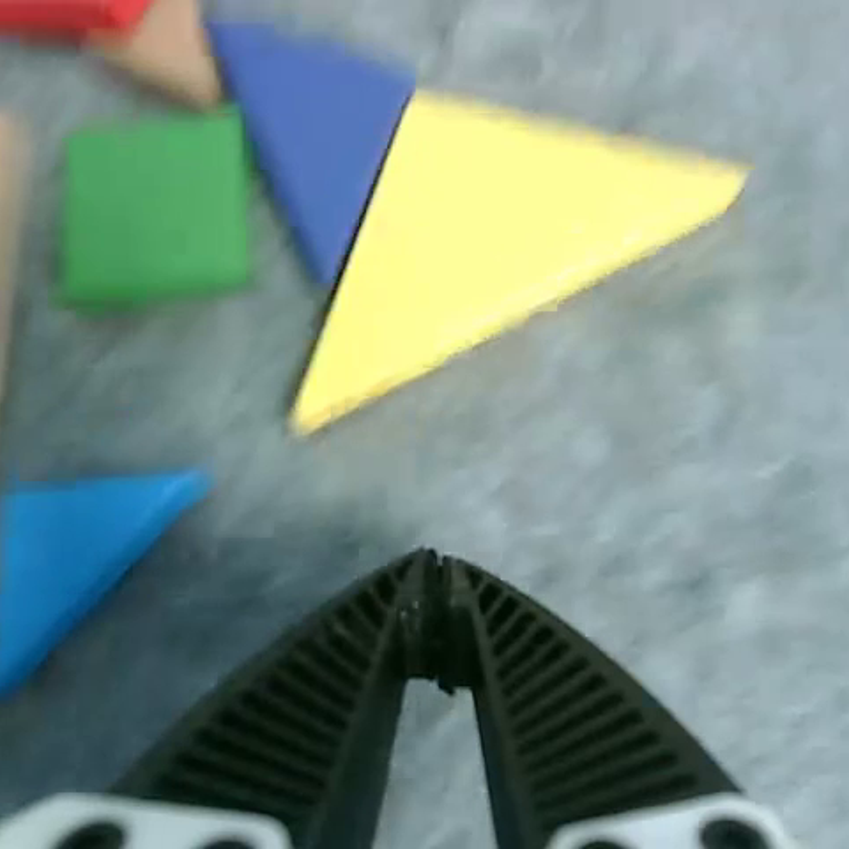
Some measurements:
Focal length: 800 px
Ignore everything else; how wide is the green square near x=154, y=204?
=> around 3.7 cm
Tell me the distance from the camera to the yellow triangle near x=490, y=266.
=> around 15.5 cm
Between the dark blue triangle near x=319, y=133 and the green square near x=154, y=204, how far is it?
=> around 3.5 cm
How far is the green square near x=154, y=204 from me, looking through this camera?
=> around 15.7 cm
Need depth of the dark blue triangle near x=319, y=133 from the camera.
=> around 16.1 cm
